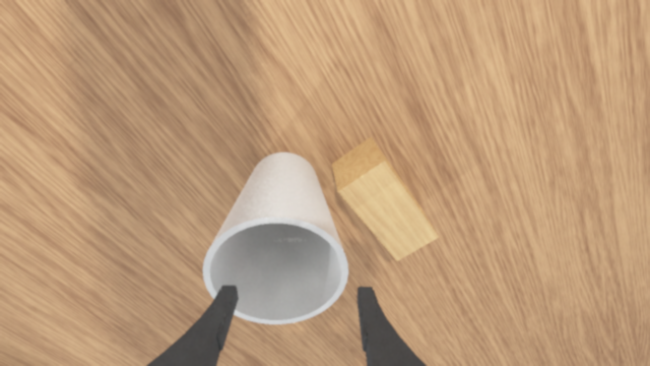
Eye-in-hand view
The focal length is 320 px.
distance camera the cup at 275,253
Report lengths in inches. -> About 7.7 inches from the camera.
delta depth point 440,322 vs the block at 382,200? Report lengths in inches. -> Point 440,322 is farther by 4.8 inches.
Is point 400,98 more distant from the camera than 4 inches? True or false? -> true
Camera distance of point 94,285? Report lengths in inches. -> About 10.2 inches.
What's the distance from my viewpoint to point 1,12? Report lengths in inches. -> 6.6 inches or so.
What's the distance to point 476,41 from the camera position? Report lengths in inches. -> I'd estimate 7.5 inches.
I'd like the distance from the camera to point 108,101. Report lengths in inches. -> 7.5 inches or so.
